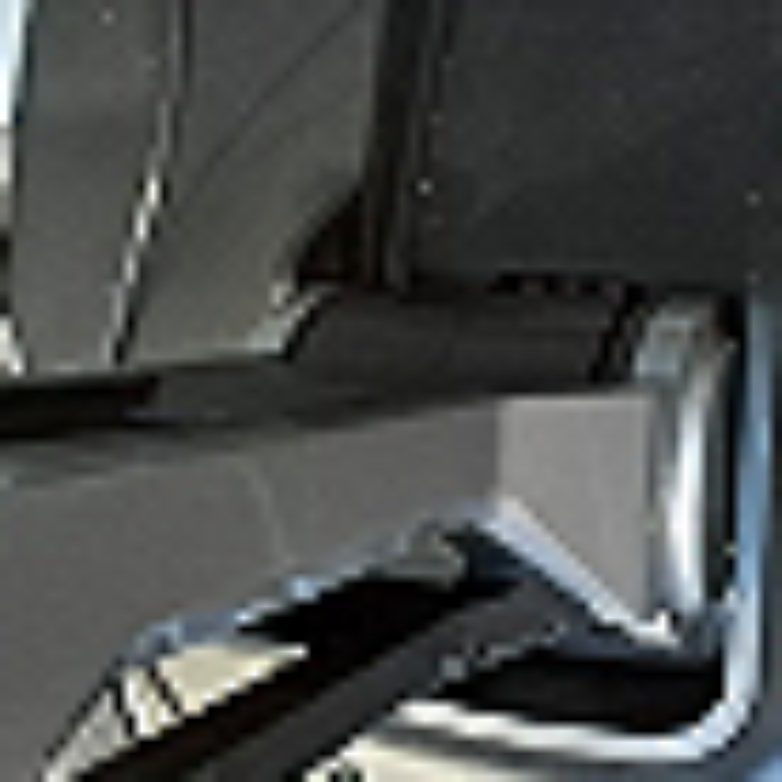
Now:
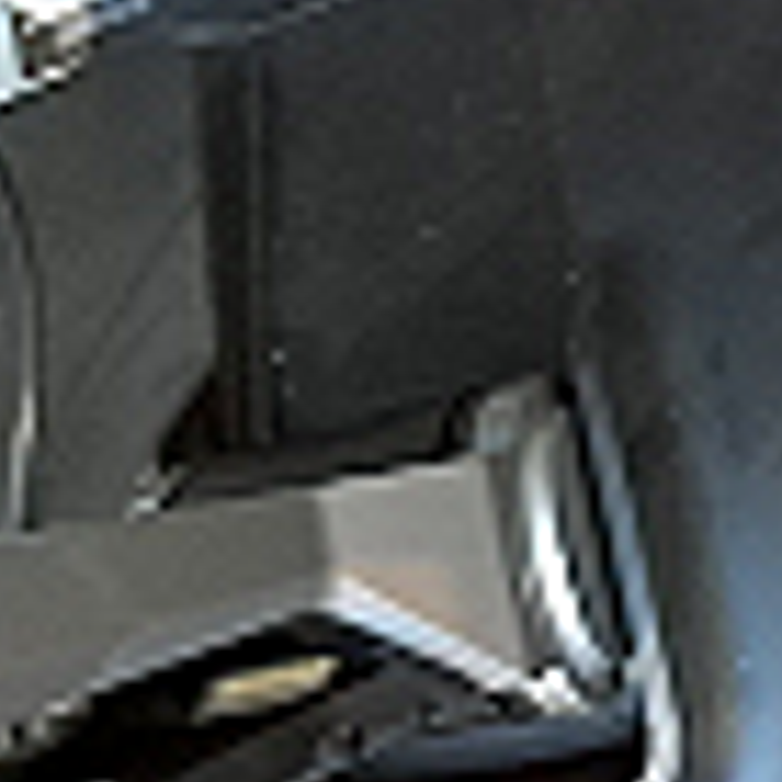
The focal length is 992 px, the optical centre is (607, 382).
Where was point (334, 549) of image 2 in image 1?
[503, 470]
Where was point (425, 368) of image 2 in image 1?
[575, 244]
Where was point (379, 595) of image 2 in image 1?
[533, 519]
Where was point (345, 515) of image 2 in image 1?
[520, 436]
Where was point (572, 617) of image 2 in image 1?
[691, 559]
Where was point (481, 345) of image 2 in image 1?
[640, 237]
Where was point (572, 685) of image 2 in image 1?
[670, 627]
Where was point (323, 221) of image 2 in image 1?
[502, 55]
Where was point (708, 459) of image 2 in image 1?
out of view
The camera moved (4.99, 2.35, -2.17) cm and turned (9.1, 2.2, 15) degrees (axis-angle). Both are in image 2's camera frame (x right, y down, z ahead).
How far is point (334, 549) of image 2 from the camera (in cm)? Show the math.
Same point in image 1: (503, 470)
Lens distortion: small
Corrected for the turn = (503, 470) rotated by (-9.1, -2.2, -15) degrees = (509, 662)
Shift in x = 509 - 334 = 175 px
Pixels from centre = 509 - 607 = -98 px
Depth = (focal length · move right - pixels from centre · move ahead) / shift = (992 · 4.99 - (-98) · (-2.17)) / 175 = (4950.08 - 212.66) / 175 = 4737.42 / 175 = 27.1 cm
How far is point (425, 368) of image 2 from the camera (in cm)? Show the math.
Same point in image 1: (575, 244)
Lens distortion: small
Corrected for the turn = (575, 244) rotated by (-9.1, -2.2, -15) degrees = (524, 418)
Shift in x = 524 - 425 = 99 px
Pixels from centre = 524 - 607 = -83 px
Depth = (focal length · move right - pixels from centre · move ahead) / shift = (992 · 4.99 - (-83) · (-2.17)) / 99 = (4950.08 - 180.11) / 99 = 4769.97 / 99 = 48.2 cm
